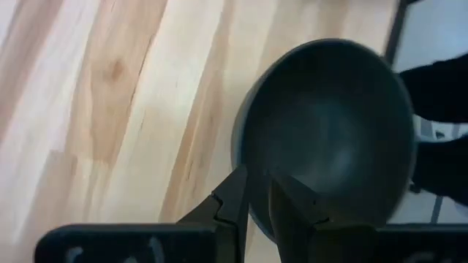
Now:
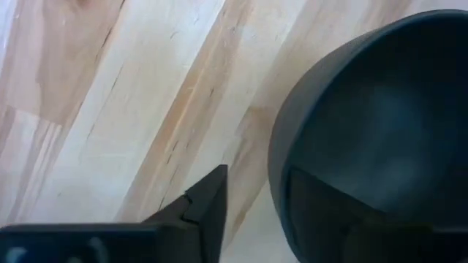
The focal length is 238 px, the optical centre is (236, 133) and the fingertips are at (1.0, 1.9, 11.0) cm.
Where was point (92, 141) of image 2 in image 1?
[131, 170]
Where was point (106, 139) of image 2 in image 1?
[140, 167]
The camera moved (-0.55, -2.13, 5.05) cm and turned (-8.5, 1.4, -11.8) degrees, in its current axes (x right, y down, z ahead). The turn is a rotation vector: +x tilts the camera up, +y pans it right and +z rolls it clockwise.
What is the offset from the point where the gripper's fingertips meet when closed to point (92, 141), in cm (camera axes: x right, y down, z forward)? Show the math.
Same point in image 1: (131, 170)
Lens distortion: small
With the camera's turn undone = (131, 170) rotated by (8.5, -1.4, 11.8) degrees = (123, 112)
Parallax in x = 123 - 92 = 31 px
Pixels from centre = 123 - 236 = -113 px
Depth = (focal length * move right - pixels from centre * move ahead) / parallax = (238 * (-0.55) - (-113) * 5.05) / 31 = (-130.9 - (-570.65)) / 31 = 439.75 / 31 = 14.2 cm
Right of the camera = (x - centre x) * depth / focal length = (92 - 236) * 14.2 / 238 = -8.6 cm
Down from the camera = (y - centre y) * depth / focal length = (141 - 133) * 14.2 / 238 = 0.5 cm
From the fingertips = (right, down, depth) - fingertips = (-8.6, 0.5, 14.2) - (1.0, 1.9, 11.0) = (-9.6, -1.4, 3.2) cm
Between the fingers? no
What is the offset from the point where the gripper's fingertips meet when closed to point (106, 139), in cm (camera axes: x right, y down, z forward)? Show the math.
Same point in image 1: (140, 167)
Lens distortion: small
With the camera's turn undone = (140, 167) rotated by (8.5, -1.4, 11.8) degrees = (132, 111)
Parallax in y = 111 - 139 = -28 px
Pixels from centre = 111 - 133 = -22 px
Depth = (focal length * move down - pixels from centre * move ahead) / parallax = (238 * (-2.13) - (-22) * 5.05) / (-28) = (-506.94 - (-111.1)) / (-28) = -395.84 / (-28) = 14.1 cm
Right of the camera = (x - centre x) * depth / focal length = (106 - 236) * 14.1 / 238 = -7.7 cm
Down from the camera = (y - centre y) * depth / focal length = (139 - 133) * 14.1 / 238 = 0.4 cm
From the fingertips = (right, down, depth) - fingertips = (-7.7, 0.4, 14.1) - (1.0, 1.9, 11.0) = (-8.7, -1.5, 3.1) cm
Between the fingers? no
